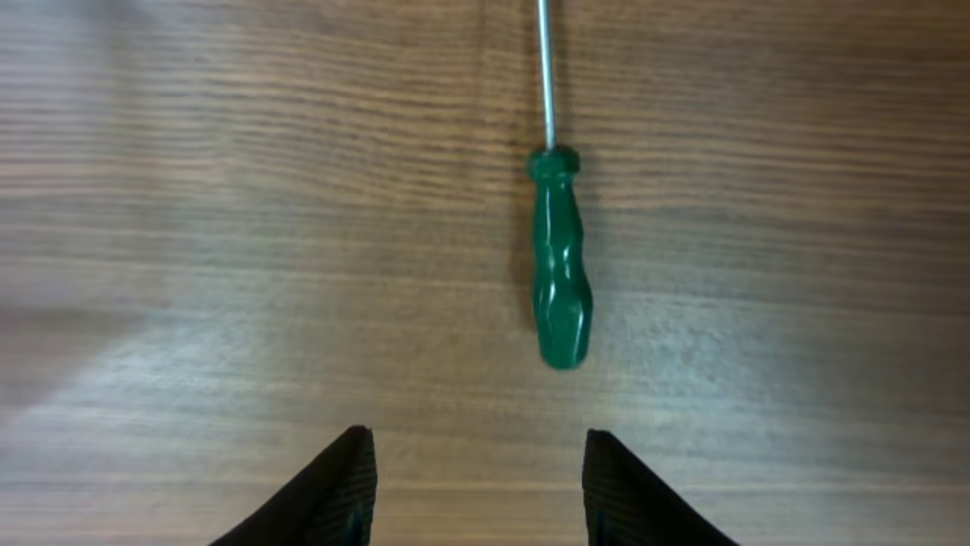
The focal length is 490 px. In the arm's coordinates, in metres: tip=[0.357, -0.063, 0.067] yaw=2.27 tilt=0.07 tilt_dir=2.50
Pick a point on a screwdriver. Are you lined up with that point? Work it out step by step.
Screwdriver: pixel (561, 288)
Where the gripper would land: (466, 280)
Offset right in the picture ≈ 0.029 m
Offset up in the picture ≈ 0.005 m
Picture right, in the arm's axes = (cos(yaw), sin(yaw)) = (cos(2.27), sin(2.27)) = (-0.644, 0.765)
Picture up, in the arm's axes = (-sin(yaw), cos(yaw)) = (-0.765, -0.644)
Move = offset right × picture right + offset up × picture up = 0.029 × (-0.644, 0.765) + 0.005 × (-0.765, -0.644) = (-0.023, 0.019) m
New position = tip + move = (0.357, -0.063) + (-0.023, 0.019) = (0.334, -0.044) m
Length of the move = √((-0.023)² + 0.019²) = 0.030 m
Lined up (within 0.02 m)? 0.030 ≥ 0.02, so no
